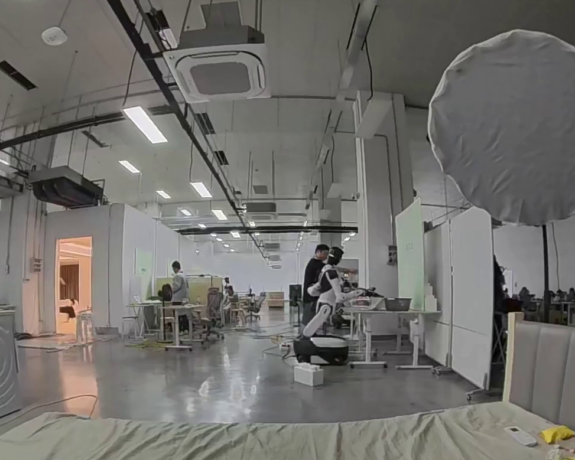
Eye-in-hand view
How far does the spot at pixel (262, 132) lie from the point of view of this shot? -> 8.03 metres.
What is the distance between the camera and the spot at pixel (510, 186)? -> 1.24 metres.
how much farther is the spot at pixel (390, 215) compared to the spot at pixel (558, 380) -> 5.47 metres.
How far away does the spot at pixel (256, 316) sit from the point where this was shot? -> 7.04 metres.
